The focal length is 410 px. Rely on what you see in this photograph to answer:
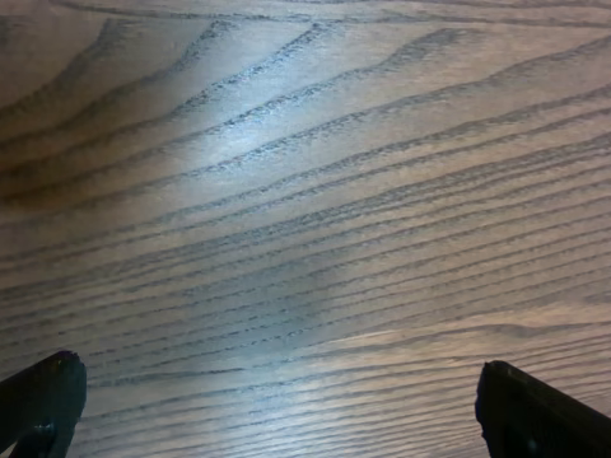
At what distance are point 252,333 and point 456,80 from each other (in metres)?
0.124

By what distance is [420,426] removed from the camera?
7.78 inches

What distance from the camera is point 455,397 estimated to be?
0.654ft

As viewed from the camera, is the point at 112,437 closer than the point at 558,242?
Yes

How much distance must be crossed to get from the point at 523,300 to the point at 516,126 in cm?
8.1

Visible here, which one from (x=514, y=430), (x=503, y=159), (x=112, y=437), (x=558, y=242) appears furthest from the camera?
(x=558, y=242)

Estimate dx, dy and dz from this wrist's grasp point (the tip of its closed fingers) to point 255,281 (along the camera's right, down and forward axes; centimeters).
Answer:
(-1.3, -1.4, 5.9)

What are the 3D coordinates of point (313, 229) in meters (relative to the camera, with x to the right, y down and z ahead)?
(0.003, 0.000, 0.156)

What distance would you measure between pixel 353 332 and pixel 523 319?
0.288ft

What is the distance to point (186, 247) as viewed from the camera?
5.63 inches

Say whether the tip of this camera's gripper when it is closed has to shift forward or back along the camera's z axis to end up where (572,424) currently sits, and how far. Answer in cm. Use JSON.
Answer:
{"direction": "back", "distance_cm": 2.7}

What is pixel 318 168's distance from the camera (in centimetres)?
15.1

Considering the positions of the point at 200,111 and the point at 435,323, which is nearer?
the point at 200,111

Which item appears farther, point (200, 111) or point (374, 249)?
point (374, 249)

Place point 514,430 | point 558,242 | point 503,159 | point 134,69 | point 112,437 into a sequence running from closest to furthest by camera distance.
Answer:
1. point 514,430
2. point 134,69
3. point 112,437
4. point 503,159
5. point 558,242

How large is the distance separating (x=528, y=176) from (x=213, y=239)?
135mm

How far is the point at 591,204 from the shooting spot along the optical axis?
19.5 cm

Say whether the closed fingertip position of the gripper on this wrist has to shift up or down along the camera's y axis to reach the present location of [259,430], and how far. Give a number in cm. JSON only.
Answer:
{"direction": "down", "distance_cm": 5.0}

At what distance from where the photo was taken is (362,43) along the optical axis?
14.5 cm

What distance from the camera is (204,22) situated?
0.419 ft

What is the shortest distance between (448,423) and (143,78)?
0.200m

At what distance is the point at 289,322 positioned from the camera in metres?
0.162

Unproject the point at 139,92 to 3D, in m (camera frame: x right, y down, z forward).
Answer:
(-0.052, -0.043, 0.127)

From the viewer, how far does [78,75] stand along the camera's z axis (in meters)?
0.120

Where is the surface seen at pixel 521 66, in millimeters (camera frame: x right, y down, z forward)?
(85, -64, 166)

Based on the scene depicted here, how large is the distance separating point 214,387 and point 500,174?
0.145 metres

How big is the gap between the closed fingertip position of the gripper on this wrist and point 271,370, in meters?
0.074
